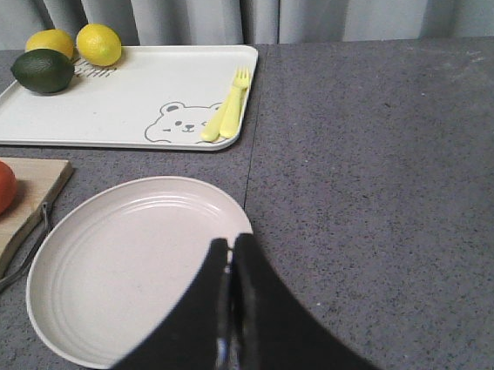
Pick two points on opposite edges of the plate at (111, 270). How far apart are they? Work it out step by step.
Real span ≈ 19.6 cm
Opposite edges: (42, 339), (202, 181)
Span in pixels = √((202 - 42)² + (339 - 181)²) = 225 px
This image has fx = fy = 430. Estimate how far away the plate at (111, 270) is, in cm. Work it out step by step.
Distance from the camera = focal length × real span / span in pixels = 430 × 19.6 / 225 = 37.5 cm
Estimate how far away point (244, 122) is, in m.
0.563
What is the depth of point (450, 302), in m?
0.345
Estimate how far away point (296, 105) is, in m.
0.582
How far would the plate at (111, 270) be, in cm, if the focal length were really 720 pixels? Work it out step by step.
Distance from the camera = focal length × real span / span in pixels = 720 × 19.6 / 225 = 62.7 cm
